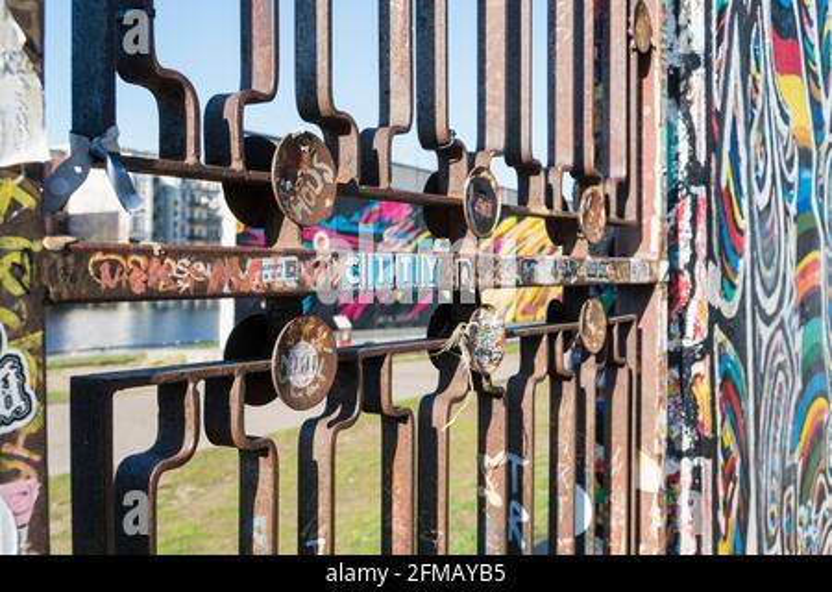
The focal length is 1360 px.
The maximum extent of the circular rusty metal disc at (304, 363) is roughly 0.1 metres.
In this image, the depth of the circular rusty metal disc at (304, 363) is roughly 1.4 metres.
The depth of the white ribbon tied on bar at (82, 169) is 1.3 metres.
